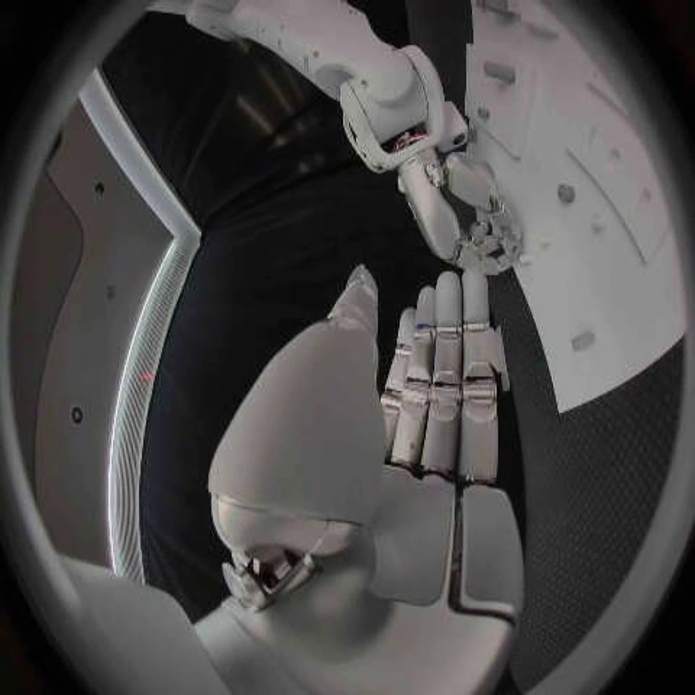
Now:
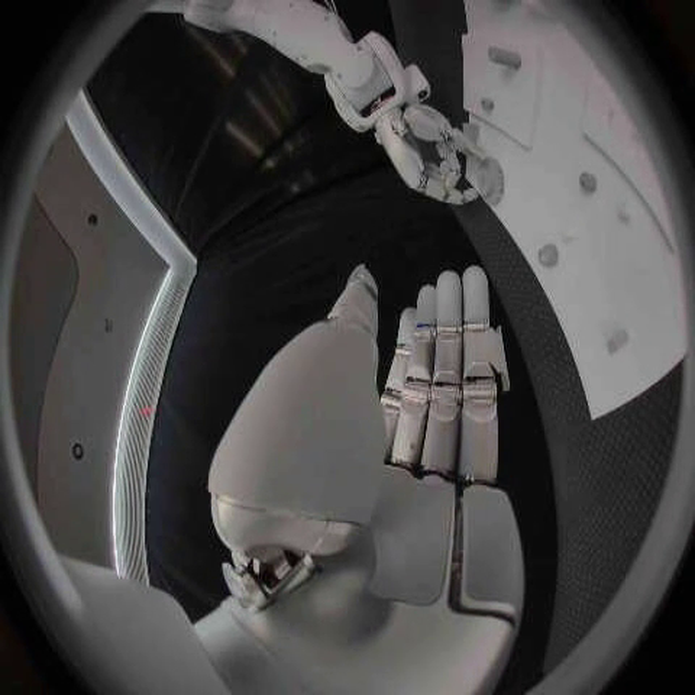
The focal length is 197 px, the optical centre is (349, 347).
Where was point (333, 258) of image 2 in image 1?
[337, 241]
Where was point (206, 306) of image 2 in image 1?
[209, 278]
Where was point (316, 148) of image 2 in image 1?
[326, 132]
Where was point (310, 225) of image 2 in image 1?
[316, 207]
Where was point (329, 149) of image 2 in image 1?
[339, 135]
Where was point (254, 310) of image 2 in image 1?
[256, 285]
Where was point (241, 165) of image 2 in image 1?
[250, 142]
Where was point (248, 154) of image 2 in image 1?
[258, 130]
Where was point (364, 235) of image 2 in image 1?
[368, 222]
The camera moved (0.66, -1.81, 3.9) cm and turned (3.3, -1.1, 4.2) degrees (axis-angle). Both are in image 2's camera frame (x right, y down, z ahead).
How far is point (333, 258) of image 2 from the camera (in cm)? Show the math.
Match in image 1: (337, 241)
Lens distortion: too large to triangulate
Depth: about 101.2 cm
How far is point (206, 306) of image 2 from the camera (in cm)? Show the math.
Match in image 1: (209, 278)
Lens distortion: too large to triangulate
Depth: about 116.6 cm
